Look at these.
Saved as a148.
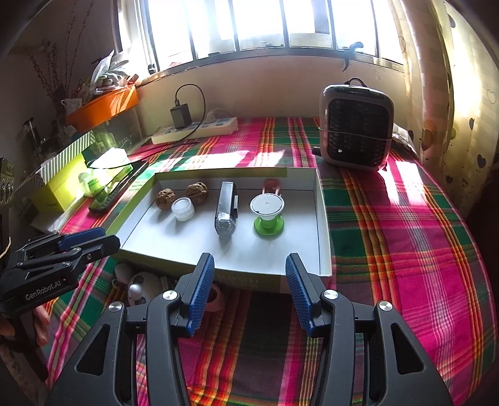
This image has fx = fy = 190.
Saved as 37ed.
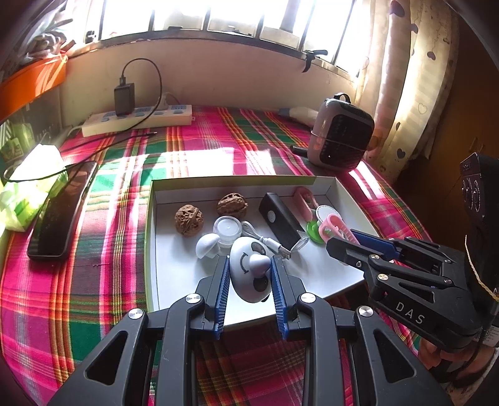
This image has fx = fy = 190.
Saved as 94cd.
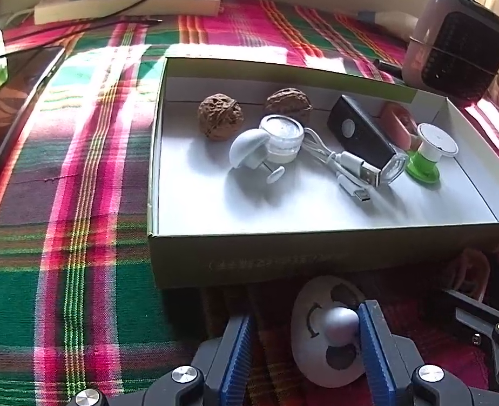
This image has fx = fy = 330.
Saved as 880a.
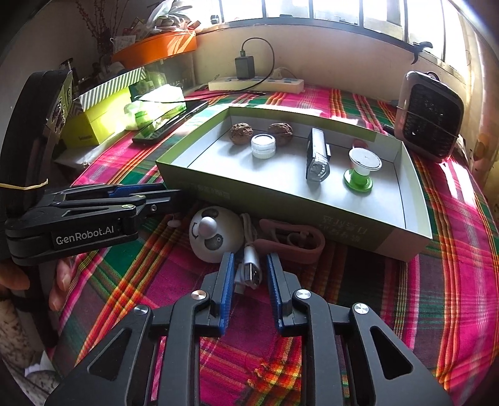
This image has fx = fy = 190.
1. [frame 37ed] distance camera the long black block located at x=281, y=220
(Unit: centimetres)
19.4 centimetres
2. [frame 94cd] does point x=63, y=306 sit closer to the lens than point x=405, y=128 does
Yes
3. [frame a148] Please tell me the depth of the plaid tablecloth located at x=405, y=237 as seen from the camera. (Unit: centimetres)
16.9 centimetres
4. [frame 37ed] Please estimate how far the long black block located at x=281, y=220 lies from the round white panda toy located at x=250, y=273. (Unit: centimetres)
9.2 centimetres
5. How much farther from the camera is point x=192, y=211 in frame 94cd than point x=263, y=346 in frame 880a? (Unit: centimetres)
6.8 centimetres
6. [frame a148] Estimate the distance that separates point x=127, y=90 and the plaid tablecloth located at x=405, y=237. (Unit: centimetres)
74.4 centimetres
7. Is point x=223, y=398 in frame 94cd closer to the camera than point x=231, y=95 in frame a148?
Yes
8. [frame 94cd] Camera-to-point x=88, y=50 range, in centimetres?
27.6 centimetres
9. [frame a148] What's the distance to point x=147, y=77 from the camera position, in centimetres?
48.3 centimetres
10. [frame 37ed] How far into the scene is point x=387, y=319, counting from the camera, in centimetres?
15.5 centimetres
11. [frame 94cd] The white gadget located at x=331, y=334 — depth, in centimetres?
11.1 centimetres
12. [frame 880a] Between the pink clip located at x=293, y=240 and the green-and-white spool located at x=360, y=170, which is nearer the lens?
The pink clip
